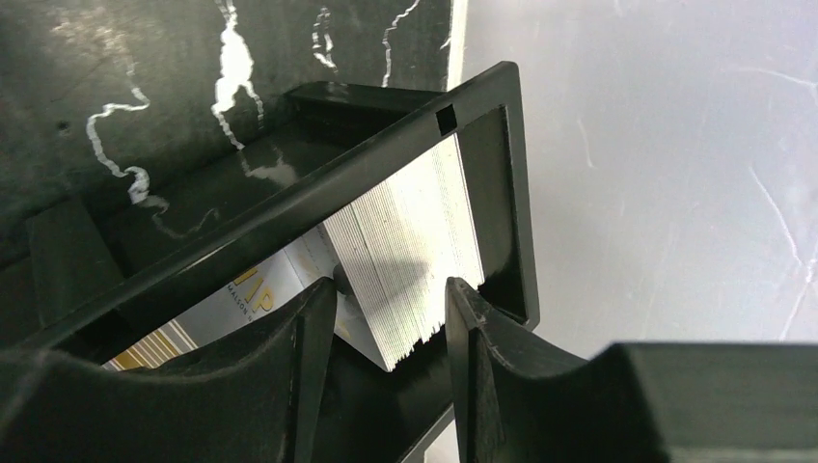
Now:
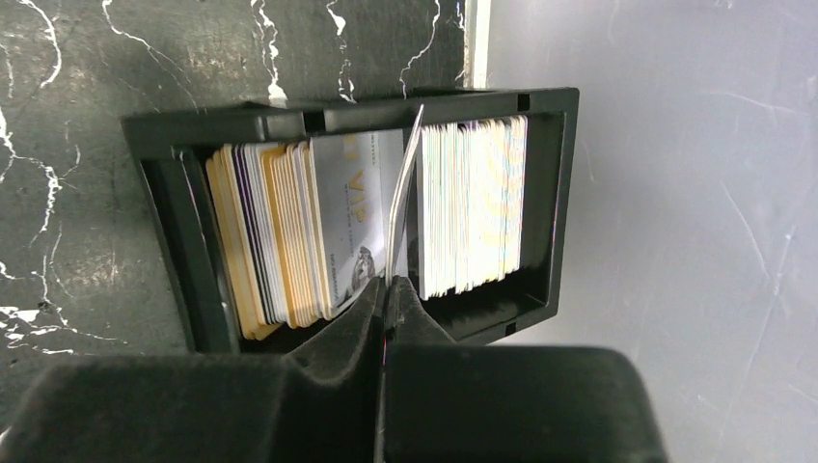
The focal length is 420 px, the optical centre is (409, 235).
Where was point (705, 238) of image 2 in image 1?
[726, 225]
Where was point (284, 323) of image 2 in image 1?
hidden
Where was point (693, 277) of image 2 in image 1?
[709, 266]
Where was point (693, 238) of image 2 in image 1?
[711, 226]
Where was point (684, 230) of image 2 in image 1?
[701, 217]
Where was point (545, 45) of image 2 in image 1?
[533, 17]
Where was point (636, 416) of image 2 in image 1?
on the gripper
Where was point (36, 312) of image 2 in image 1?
out of view
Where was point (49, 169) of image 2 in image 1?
out of view
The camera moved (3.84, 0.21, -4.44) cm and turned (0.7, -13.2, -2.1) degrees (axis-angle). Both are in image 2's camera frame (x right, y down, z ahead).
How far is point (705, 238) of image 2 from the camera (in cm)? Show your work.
Match in image 1: (726, 225)
Lens distortion: small
Corrected for the turn = (726, 225) rotated by (-0.7, 13.2, 2.1) degrees = (914, 245)
Disparity in x = 914 − 705 = 209 px
Pixels from centre = 914 − 409 = 505 px
Depth = (focal length × move right − pixels from centre × move ahead) / disparity = (420 × 3.84 − 505 × (-4.44)) / 209 = (1612.8 − (-2242.2)) / 209 = 3855 / 209 = 18.4 cm
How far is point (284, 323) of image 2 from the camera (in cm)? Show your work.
Match in image 1: hidden, so can't triangulate
Estimated depth ≈ 19.0 cm
